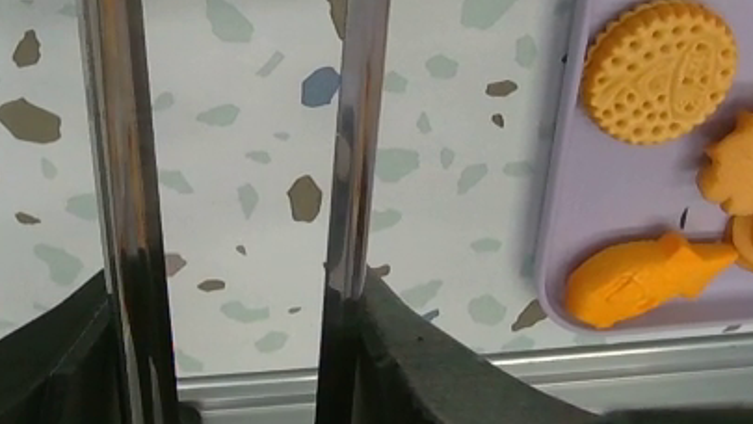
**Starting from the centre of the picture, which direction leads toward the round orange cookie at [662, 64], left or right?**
right

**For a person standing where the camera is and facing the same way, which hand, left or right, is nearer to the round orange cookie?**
right

